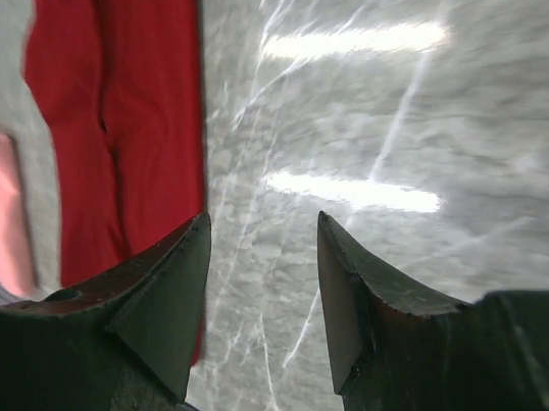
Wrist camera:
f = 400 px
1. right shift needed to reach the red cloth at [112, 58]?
no
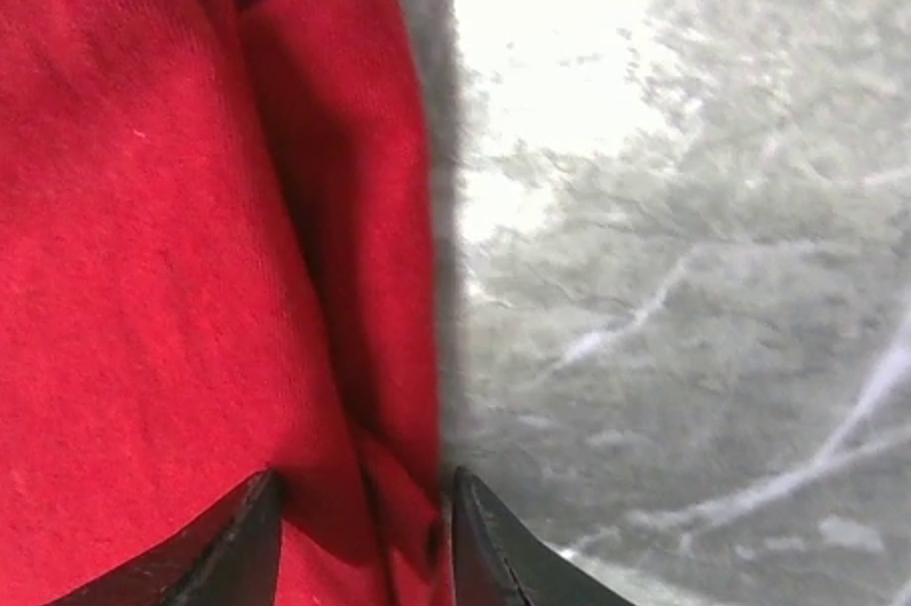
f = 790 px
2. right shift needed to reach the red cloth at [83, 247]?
no
